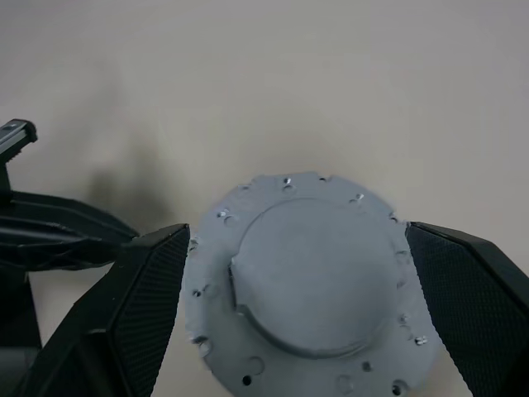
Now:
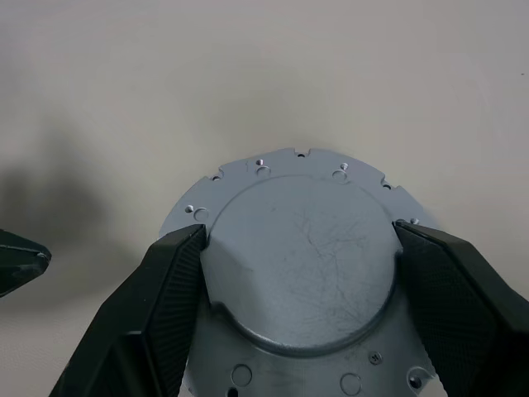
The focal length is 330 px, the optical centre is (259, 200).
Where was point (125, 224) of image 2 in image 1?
hidden
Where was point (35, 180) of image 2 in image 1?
[107, 187]
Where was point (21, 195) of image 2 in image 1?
[94, 197]
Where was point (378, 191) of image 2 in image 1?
moved
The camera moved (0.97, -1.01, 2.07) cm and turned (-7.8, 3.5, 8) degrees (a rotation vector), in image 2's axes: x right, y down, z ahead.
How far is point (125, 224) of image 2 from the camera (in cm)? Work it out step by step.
In image 1: hidden, so can't triangulate
Depth by eye ≈ 14.5 cm
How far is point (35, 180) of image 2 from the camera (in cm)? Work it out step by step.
In image 1: (107, 187)
Lens distortion: small
With the camera's turn undone = (107, 187) rotated by (7.8, -3.5, -8) degrees = (77, 164)
Parallax in x = 77 − 35 = 42 px
Pixels from centre = 77 − 259 = -182 px
Depth = (focal length × move right − pixels from centre × move ahead) / parallax = (330 × 0.97 − (-182) × 2.07) / 42 = (320.1 − (-376.74)) / 42 = 696.84 / 42 = 16.6 cm
